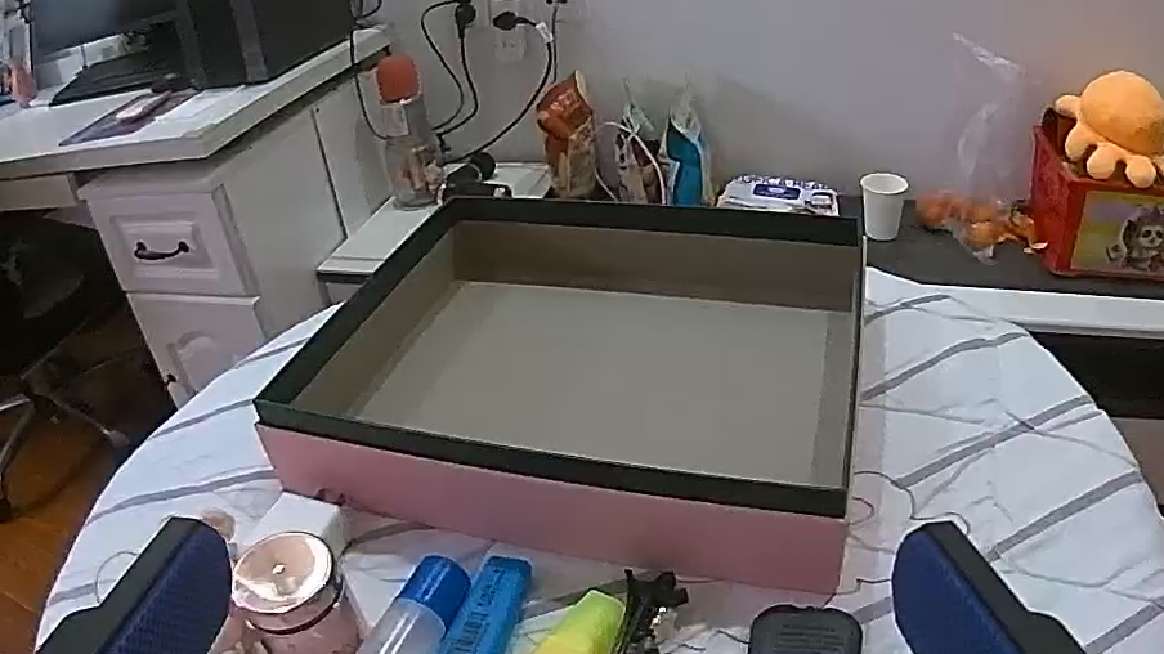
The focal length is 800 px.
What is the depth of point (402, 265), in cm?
49.3
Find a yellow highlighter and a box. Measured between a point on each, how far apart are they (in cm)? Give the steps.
Yellow highlighter: at (573, 650), depth ≈ 28.5 cm
Box: at (573, 377), depth ≈ 45.0 cm
Offset across the image ≈ 9.1 cm
Depth offset = 45.0 − 28.5 = 16.5 cm
Total distance = √(offset across the image² + depth offset²) = √(9.1² + 16.5²) = 18.8 cm
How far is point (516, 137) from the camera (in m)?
1.414
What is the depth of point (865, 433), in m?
0.381
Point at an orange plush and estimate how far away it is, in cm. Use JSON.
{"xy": [1118, 116], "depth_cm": 89.6}
